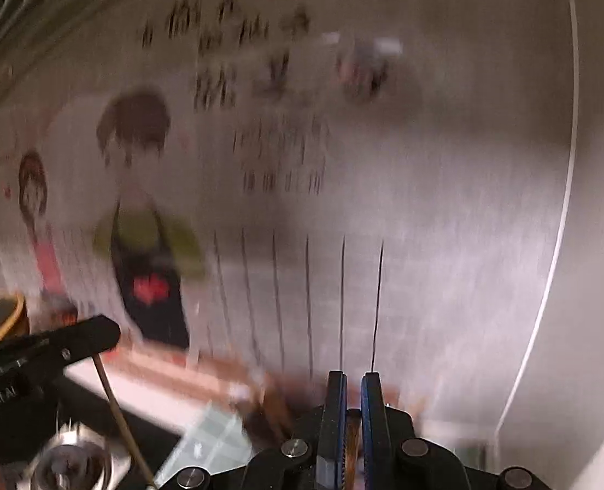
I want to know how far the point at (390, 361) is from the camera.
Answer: 37.5 cm
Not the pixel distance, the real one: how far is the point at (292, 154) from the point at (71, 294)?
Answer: 59.6 cm
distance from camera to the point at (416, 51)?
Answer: 26.2 cm
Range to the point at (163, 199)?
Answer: 42.0 cm
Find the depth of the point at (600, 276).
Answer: 17.3 cm
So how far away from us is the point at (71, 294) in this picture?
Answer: 61.0 cm
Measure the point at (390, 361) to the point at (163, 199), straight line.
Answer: 35.7 cm
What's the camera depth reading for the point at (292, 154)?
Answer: 33.8 cm
